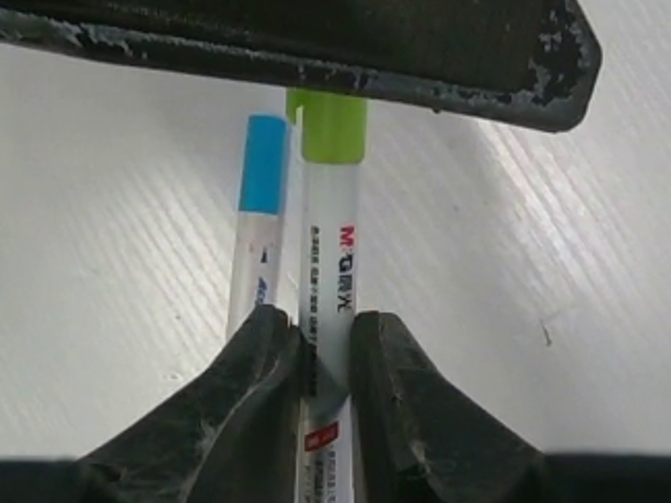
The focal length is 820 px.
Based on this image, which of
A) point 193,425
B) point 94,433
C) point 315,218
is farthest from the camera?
point 94,433

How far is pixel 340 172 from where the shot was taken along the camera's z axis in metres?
0.136

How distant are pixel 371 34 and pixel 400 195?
0.152 metres

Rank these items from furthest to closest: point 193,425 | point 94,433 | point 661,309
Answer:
point 94,433
point 661,309
point 193,425

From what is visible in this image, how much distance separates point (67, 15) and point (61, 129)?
0.193 metres

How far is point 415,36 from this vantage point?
0.101m

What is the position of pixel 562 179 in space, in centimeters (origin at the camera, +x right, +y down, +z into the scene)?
(6.8, -2.2, 24.3)

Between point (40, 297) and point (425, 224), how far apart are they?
13.0cm

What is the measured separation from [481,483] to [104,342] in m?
0.216

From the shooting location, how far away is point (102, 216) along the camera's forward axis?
0.267 metres

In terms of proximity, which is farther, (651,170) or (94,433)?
(94,433)

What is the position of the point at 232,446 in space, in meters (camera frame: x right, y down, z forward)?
(-0.010, 0.019, 0.082)

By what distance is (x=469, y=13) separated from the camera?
0.102 metres

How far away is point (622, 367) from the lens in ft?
0.787

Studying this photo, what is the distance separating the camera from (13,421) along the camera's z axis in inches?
10.75

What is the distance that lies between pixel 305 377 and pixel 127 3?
7.4cm

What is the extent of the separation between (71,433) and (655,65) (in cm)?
21.7

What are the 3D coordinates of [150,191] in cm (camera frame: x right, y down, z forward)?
(-6.0, -2.0, 26.5)

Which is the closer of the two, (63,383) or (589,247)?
(589,247)

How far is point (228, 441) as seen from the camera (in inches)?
3.29

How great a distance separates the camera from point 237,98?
25.9 centimetres

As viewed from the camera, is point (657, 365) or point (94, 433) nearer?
point (657, 365)

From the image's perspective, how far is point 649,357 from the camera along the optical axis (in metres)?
0.239
